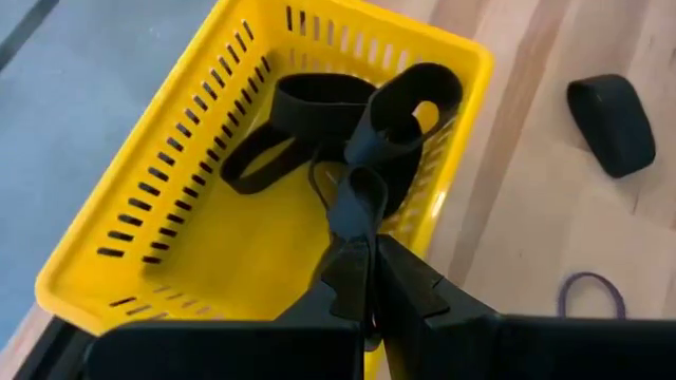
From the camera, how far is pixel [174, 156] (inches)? About 5.6 inches.
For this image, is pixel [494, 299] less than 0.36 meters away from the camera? Yes.
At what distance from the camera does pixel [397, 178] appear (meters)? About 0.139 meters.
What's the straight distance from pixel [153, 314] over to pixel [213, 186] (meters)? About 0.067 meters.
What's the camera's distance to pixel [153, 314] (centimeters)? About 12.5 centimeters.
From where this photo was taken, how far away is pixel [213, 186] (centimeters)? About 17.2 centimeters.
